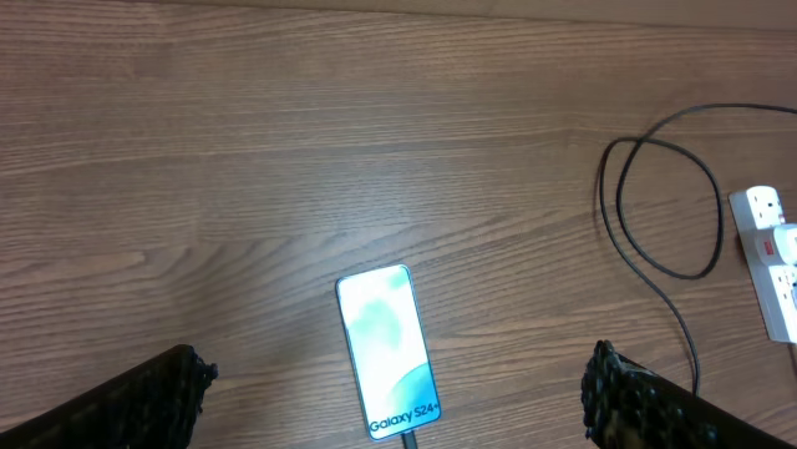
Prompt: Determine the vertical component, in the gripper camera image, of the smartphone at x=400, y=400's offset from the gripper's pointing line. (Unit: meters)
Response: Target offset 0.255 m down.

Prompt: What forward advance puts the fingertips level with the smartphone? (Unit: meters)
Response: It's 0.208 m.

